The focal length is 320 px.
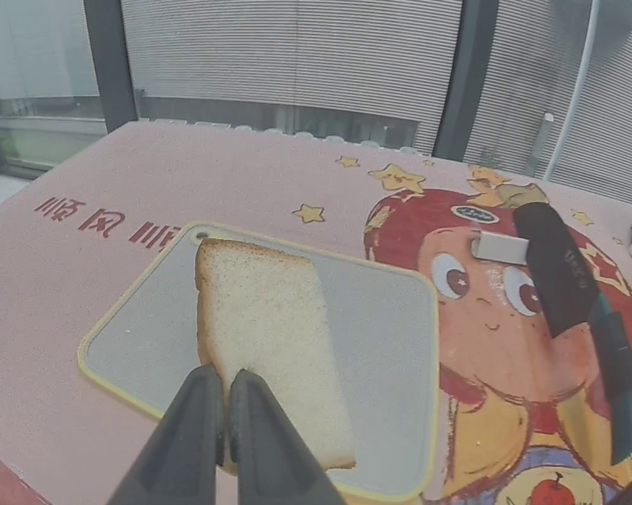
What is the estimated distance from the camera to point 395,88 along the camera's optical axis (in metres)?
1.159

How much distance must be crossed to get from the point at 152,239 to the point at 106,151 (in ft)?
0.937

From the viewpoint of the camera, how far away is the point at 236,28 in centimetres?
106.4

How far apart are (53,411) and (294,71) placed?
51.46 inches

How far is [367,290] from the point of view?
30.0 centimetres

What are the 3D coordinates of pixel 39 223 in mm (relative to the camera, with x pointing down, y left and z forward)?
(-27, 337, 300)

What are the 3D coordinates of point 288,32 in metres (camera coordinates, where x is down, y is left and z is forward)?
(-0.838, 0.066, 1.063)

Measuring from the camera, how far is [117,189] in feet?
1.234

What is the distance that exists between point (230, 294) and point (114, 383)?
0.543 ft

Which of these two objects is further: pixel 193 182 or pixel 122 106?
pixel 122 106

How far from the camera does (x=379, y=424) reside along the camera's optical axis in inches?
8.26

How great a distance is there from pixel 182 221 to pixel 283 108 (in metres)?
1.089

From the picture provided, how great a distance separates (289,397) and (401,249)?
27.6 cm

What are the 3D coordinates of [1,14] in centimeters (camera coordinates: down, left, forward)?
(-137.3, 173.7, 93.9)

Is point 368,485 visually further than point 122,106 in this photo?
No

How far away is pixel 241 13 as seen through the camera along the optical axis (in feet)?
3.361

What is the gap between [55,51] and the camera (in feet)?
3.645

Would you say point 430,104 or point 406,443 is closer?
point 406,443

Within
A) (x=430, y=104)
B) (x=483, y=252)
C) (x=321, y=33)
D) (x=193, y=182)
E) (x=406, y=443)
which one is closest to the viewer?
(x=406, y=443)

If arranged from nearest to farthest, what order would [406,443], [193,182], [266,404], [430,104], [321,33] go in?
[266,404]
[406,443]
[193,182]
[321,33]
[430,104]

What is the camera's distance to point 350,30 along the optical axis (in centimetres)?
103.9

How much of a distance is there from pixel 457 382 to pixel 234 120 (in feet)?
4.475

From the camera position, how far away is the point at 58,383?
18.1cm
